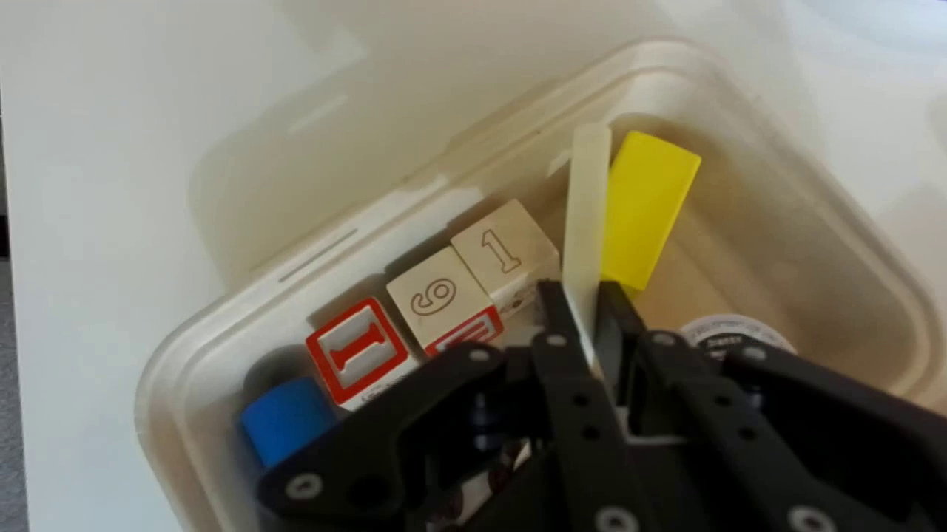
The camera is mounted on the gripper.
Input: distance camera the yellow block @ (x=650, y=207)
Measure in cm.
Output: That's 19.1 cm.
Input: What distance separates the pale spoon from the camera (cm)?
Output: Looks like 16.1 cm.
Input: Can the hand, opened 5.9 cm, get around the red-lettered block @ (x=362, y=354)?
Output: yes
